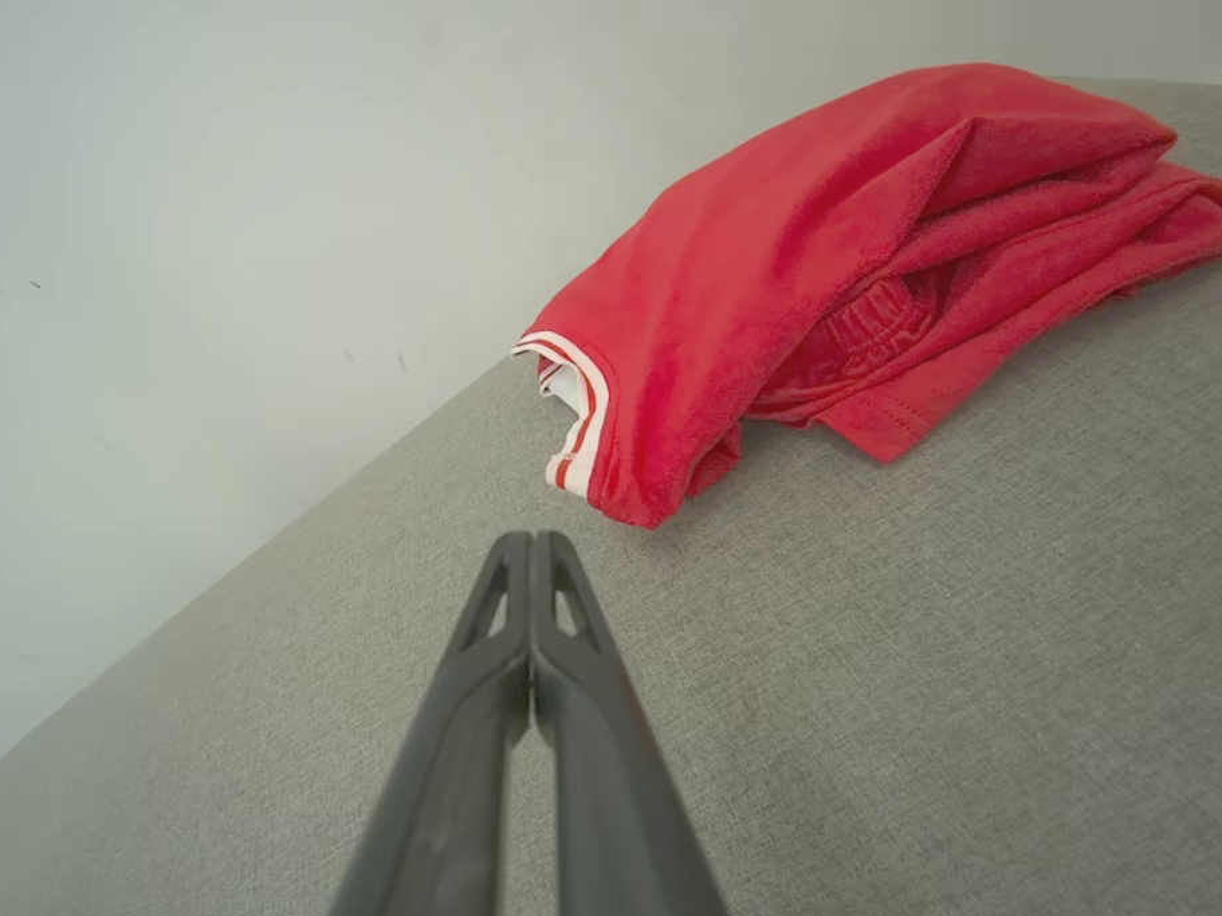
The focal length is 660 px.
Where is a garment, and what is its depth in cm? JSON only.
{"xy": [849, 268], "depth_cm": 20.3}
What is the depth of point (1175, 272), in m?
0.19
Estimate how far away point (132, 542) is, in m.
0.66
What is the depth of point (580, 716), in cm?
7.2
